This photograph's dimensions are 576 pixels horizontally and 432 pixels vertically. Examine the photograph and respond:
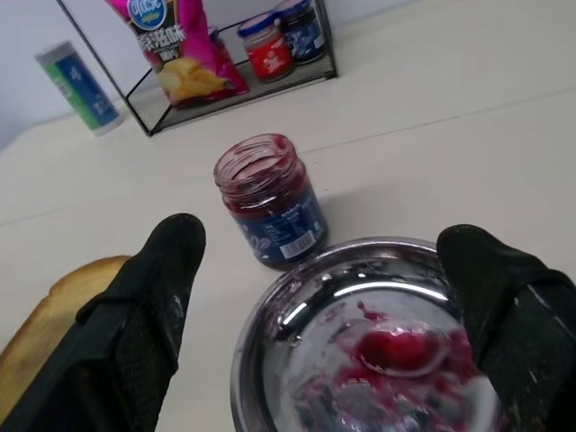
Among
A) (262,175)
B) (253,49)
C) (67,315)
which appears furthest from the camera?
(253,49)

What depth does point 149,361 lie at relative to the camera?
2.74 inches

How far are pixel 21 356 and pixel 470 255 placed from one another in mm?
299

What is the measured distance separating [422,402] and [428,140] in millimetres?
224

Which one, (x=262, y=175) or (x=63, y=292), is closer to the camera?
(x=262, y=175)

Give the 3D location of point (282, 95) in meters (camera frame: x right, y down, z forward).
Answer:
(-0.004, -0.167, 0.492)

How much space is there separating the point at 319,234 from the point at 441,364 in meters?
0.120

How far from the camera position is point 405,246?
8.23 inches

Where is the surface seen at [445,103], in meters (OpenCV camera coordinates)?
(0.159, -0.112, 0.350)

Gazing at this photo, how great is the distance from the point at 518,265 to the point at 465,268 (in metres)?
0.017

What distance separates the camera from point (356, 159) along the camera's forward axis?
12.94 inches

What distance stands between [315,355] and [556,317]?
0.156m

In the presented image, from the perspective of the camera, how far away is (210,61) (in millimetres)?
494

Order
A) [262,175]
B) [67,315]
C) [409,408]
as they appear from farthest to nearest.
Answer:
[67,315]
[262,175]
[409,408]

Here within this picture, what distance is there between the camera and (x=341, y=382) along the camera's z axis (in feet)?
0.609

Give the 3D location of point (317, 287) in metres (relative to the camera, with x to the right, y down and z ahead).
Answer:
(0.021, 0.046, 0.229)

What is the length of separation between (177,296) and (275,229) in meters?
0.157

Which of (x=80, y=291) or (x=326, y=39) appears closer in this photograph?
(x=80, y=291)

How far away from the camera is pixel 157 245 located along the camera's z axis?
0.282 ft

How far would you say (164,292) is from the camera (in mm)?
76

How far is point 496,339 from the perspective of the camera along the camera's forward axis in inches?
3.00

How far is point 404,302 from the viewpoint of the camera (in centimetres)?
20.1

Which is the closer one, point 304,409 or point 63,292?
point 304,409
